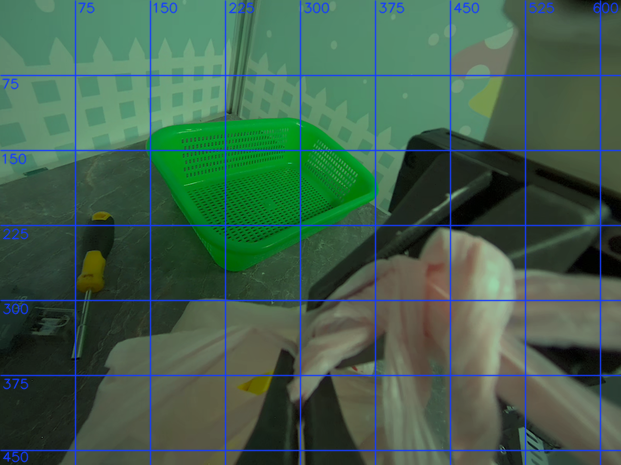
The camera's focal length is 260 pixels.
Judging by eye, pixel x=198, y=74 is 60.8 cm from the camera.
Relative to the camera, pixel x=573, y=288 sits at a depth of 5.9 cm.
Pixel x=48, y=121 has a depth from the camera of 39.8 cm.
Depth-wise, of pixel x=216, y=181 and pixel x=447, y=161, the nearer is pixel x=447, y=161.
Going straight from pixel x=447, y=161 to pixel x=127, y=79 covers 59.6 cm.
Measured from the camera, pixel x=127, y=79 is 47.1 cm away.
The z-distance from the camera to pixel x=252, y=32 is 64.3 cm.
